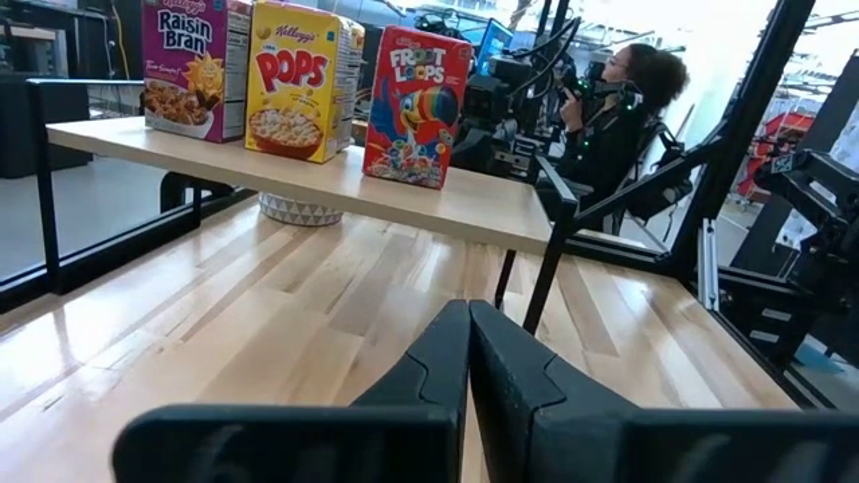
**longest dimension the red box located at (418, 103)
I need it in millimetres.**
About 125 millimetres.

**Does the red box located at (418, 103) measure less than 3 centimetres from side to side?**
No.

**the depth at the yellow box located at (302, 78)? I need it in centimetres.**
About 36.7 centimetres.

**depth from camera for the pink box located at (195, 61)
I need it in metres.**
About 0.365 metres.

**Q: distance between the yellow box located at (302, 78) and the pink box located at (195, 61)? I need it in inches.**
About 3.6 inches.

